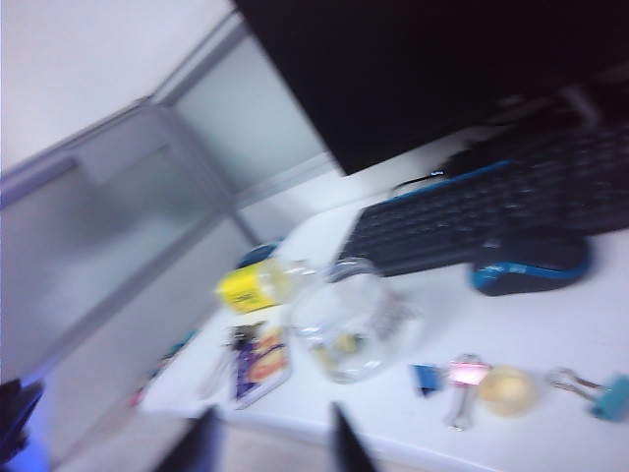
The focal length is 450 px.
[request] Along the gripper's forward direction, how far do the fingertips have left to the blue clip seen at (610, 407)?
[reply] around 9.4 centimeters
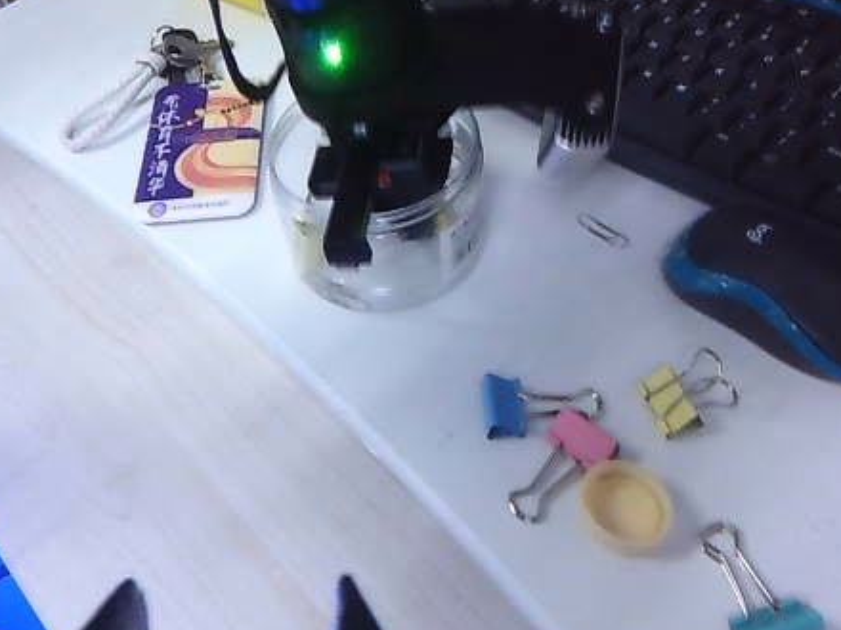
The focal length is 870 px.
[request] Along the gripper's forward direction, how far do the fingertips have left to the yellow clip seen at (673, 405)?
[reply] around 20.7 centimeters
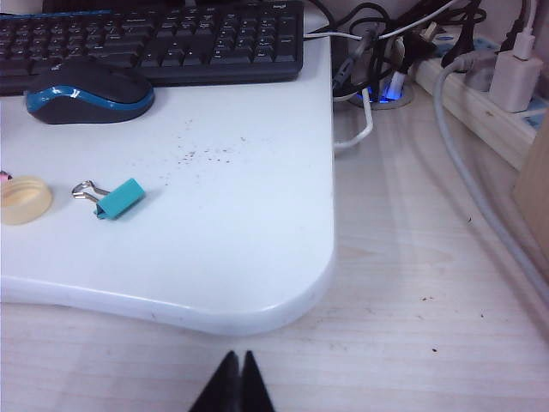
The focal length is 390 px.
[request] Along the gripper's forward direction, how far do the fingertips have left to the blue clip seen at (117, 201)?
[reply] around 12.5 centimeters
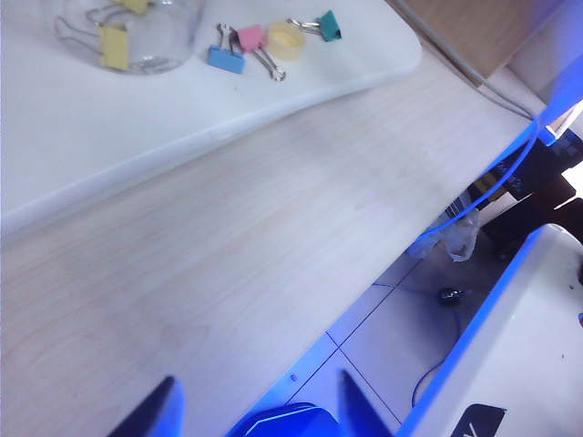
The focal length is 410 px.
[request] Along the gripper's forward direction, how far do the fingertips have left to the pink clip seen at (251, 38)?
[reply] around 28.8 centimeters
